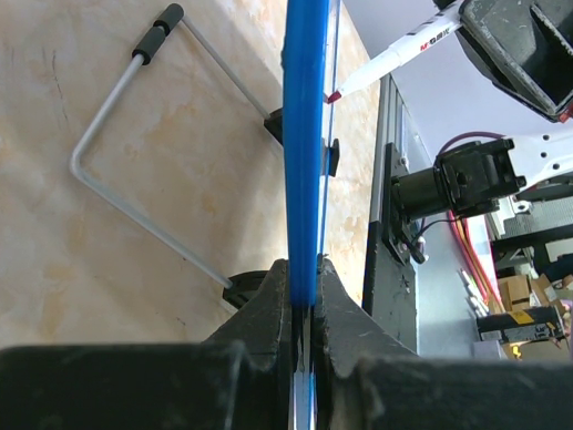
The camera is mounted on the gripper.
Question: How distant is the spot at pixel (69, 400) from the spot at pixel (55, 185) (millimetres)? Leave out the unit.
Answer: 170

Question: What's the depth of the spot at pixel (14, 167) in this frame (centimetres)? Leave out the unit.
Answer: 16.9

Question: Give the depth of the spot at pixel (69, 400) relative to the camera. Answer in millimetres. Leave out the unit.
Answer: 33

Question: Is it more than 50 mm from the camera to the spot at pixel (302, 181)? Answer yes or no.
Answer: yes

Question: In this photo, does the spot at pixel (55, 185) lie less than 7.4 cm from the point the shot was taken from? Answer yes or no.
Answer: no

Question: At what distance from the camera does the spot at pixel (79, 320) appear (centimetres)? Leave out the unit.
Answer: 17.5

